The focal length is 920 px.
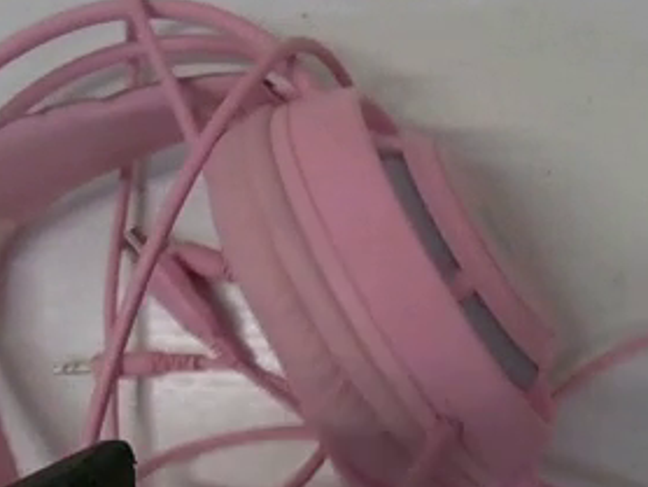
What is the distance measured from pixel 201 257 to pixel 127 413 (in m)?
0.056

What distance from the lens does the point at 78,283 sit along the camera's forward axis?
1.010ft

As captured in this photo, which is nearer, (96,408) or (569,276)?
(569,276)

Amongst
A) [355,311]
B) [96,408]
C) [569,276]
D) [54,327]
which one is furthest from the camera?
[54,327]

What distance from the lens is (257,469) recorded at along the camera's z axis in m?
0.283

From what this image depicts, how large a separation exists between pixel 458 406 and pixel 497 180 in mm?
109

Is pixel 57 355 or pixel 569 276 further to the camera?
pixel 57 355

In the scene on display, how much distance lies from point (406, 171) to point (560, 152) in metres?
0.094

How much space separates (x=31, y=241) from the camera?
0.315 meters

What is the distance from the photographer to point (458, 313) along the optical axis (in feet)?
0.583

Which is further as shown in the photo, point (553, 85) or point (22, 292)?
point (22, 292)

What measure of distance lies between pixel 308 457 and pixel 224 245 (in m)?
0.104

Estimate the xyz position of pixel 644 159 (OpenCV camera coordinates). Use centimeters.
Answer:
(9.2, -2.4, 25.8)

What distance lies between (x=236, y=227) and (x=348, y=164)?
0.027m

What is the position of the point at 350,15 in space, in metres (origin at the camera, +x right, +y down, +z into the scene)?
(0.009, -0.069, 0.289)

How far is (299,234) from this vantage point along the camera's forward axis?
18.6cm

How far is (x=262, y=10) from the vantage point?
0.298 meters

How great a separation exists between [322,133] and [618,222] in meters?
0.108

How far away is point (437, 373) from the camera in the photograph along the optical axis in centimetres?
17.6

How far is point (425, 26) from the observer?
11.09 inches

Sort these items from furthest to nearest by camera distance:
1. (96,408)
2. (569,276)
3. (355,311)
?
(96,408) → (569,276) → (355,311)

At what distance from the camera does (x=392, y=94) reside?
0.927 feet

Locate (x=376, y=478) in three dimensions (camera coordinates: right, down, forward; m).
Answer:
(0.010, 0.047, 0.178)
